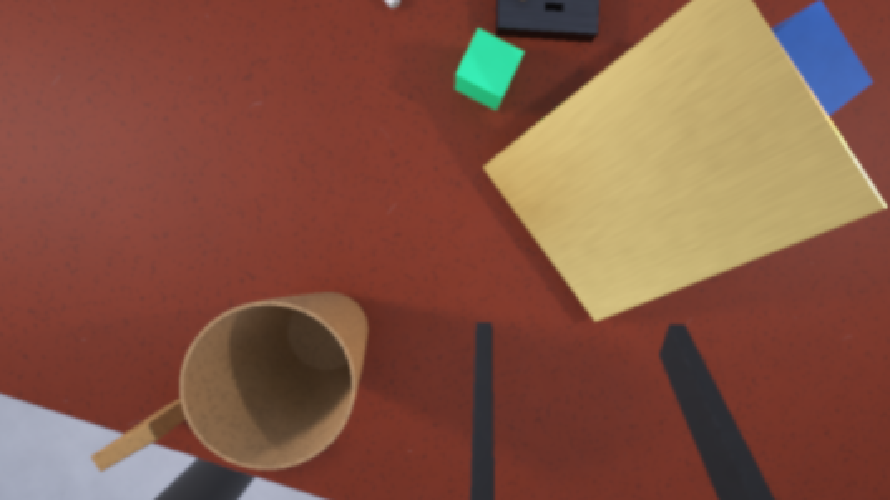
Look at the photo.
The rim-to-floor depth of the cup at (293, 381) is 10 cm.
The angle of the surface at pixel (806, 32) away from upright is 90 degrees.
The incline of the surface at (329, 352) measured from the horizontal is 0 degrees.
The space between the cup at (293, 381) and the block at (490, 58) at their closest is 17 cm.
